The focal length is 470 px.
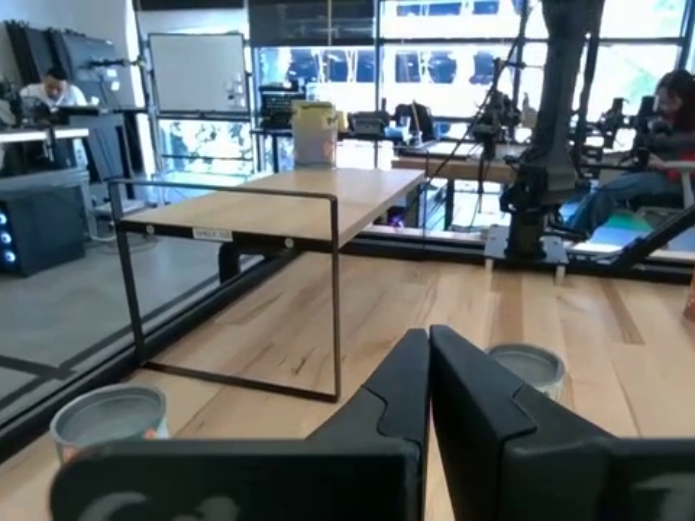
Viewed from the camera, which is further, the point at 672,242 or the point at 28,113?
the point at 28,113

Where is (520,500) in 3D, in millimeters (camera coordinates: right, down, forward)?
(20, 28, 53)

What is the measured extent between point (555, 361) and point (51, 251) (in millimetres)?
3548

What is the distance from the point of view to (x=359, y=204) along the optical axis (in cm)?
49.3

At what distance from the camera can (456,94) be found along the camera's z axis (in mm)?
3632

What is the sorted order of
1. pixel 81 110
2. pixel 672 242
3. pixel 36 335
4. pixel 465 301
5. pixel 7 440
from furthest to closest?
pixel 81 110 > pixel 36 335 > pixel 672 242 > pixel 465 301 > pixel 7 440

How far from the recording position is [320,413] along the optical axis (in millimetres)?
402

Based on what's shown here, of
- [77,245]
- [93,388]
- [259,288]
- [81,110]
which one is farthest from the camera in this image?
[81,110]

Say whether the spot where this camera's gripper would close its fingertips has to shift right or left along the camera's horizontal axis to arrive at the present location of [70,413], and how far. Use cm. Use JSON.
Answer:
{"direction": "left", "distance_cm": 19.9}

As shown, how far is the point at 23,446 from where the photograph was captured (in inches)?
14.29

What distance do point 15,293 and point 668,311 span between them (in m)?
3.24

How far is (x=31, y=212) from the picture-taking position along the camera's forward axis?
308.1 cm

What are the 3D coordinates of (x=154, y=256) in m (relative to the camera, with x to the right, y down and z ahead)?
(-1.337, -0.024, 3.372)

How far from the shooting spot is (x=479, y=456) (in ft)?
0.22

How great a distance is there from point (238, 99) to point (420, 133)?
1590 mm

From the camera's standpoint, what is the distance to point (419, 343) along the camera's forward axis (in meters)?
0.09

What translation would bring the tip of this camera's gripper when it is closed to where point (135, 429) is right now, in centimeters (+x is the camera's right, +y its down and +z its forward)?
(-15.6, 9.0, 20.5)

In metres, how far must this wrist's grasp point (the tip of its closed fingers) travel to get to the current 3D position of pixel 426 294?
0.54

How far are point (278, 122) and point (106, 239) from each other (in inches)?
63.64

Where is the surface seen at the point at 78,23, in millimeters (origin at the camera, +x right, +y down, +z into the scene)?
(-2245, -1989, 4109)

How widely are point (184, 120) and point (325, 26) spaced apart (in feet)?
4.63

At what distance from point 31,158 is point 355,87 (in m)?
2.44

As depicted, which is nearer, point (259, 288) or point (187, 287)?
point (259, 288)

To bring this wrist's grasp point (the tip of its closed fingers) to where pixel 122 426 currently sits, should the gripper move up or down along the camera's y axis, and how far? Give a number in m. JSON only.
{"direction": "down", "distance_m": 0.089}

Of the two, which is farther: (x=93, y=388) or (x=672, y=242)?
(x=672, y=242)

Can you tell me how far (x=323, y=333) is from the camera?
538mm

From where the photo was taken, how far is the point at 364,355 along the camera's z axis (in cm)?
49.1
